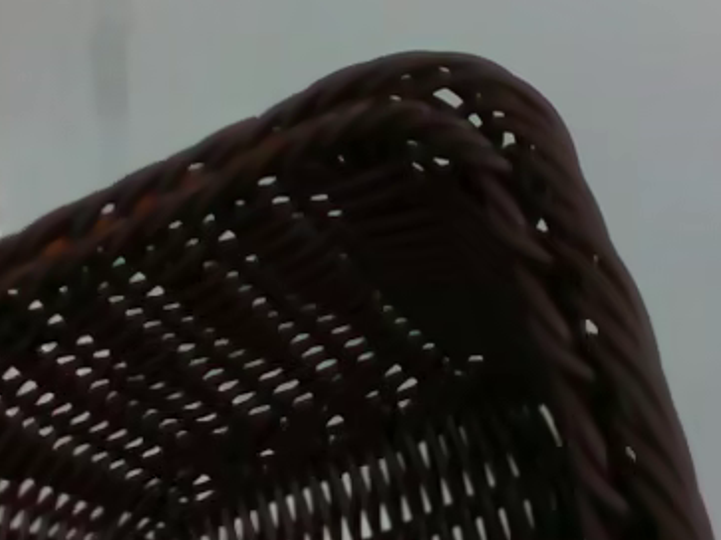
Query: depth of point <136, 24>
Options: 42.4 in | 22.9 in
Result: 22.9 in
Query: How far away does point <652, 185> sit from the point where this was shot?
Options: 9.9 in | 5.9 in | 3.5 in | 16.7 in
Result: 16.7 in
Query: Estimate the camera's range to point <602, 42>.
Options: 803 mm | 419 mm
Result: 419 mm
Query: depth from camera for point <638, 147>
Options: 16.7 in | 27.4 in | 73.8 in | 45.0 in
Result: 16.7 in
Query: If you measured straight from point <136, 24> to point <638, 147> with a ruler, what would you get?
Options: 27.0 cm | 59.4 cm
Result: 27.0 cm
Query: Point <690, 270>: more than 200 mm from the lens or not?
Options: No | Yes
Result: Yes
